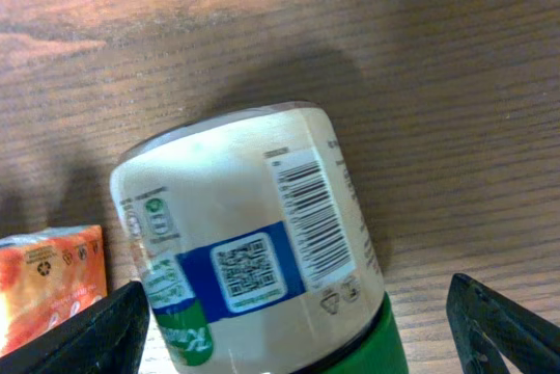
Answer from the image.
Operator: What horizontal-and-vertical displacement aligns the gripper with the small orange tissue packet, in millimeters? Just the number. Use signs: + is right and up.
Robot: (-82, 2)
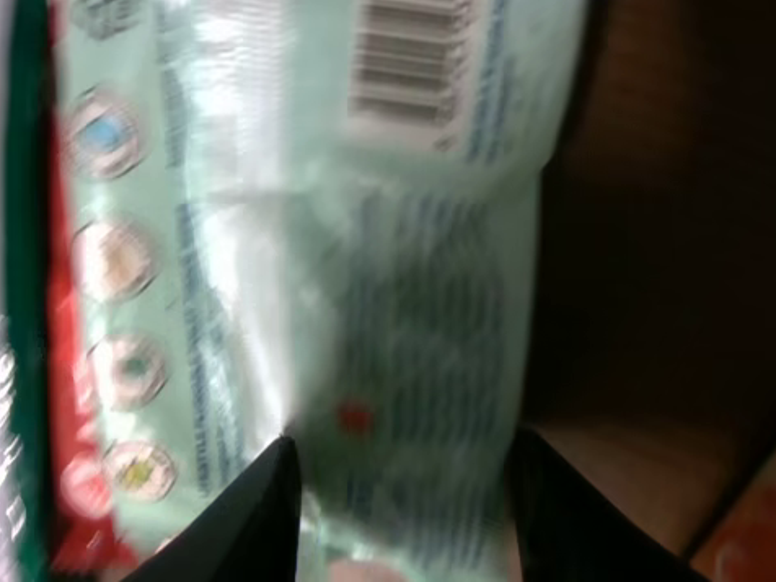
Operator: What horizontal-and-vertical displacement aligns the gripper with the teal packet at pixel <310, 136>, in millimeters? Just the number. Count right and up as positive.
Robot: (-14, 57)
